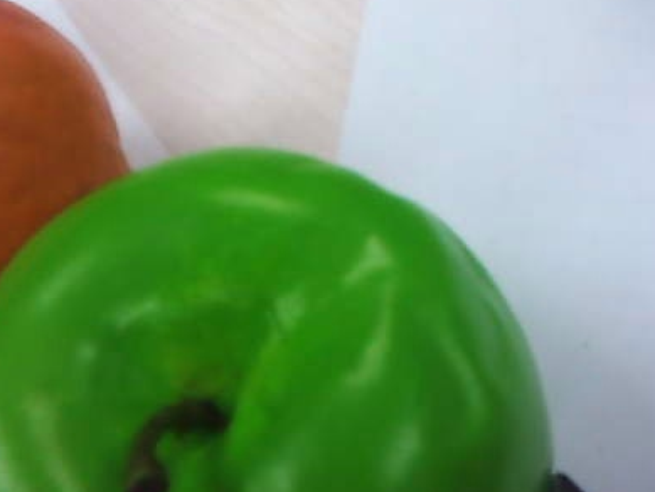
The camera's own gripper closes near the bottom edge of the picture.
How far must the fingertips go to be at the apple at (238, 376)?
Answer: approximately 20 millimeters
